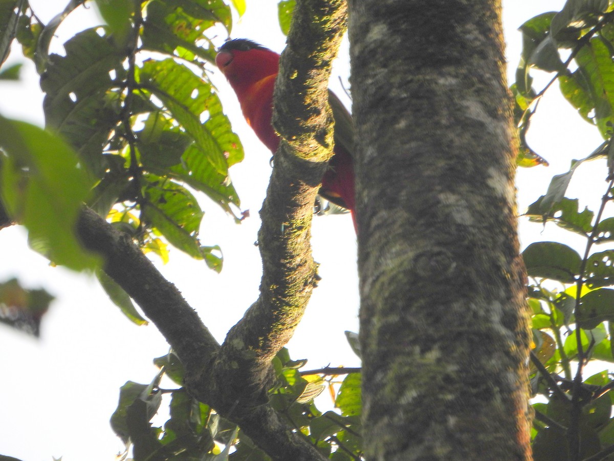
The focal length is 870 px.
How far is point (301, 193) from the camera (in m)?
0.627
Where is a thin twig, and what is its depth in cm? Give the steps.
Location: (331, 371)
Edge pixels: (298, 373), (361, 369)
Size in the image = sqrt((361 - 298)^2 + (373 - 369)^2) = 63 px
Actual size: about 5.0 cm
Depth = focal length * actual size / size in the image = 870 * 5.0 / 63 = 69.0 cm
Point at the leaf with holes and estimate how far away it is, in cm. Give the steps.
Location: (83, 95)
Edge pixels: (83, 31), (97, 176)
Size in the image = sqrt((97 - 83)^2 + (176 - 31)^2) = 146 px
Actual size: about 11.4 cm
Depth = focal length * actual size / size in the image = 870 * 11.4 / 146 = 67.9 cm
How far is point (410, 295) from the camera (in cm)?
44.7
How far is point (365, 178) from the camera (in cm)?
48.3
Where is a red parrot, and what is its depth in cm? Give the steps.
Location: (258, 112)
Edge pixels: (223, 46), (355, 224)
Size in the image = sqrt((355 - 223)^2 + (224 - 46)^2) = 222 px
Actual size: about 23.4 cm
Depth = focal length * actual size / size in the image = 870 * 23.4 / 222 = 91.7 cm
